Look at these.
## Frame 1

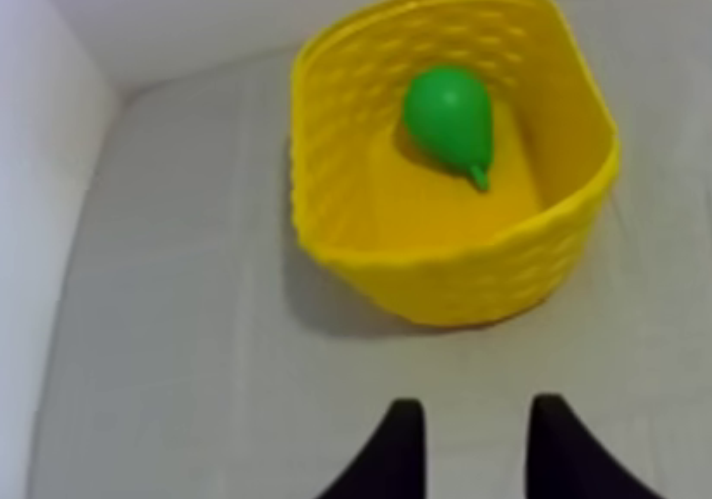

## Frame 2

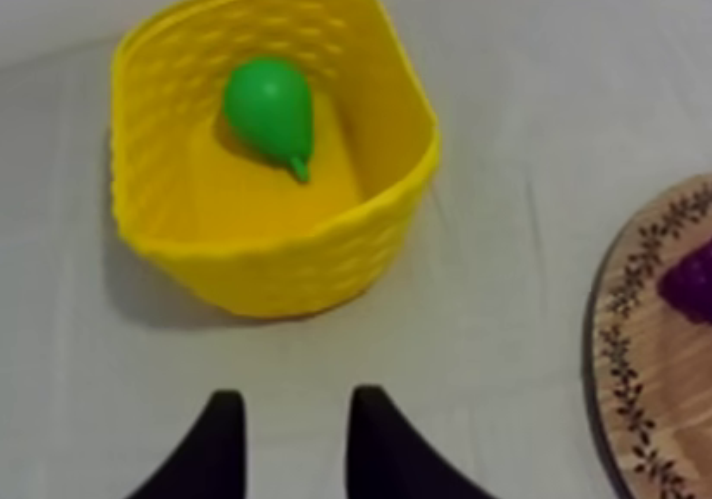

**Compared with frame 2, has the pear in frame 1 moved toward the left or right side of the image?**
right

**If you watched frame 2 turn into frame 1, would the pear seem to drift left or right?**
right

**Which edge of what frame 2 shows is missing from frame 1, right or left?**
right

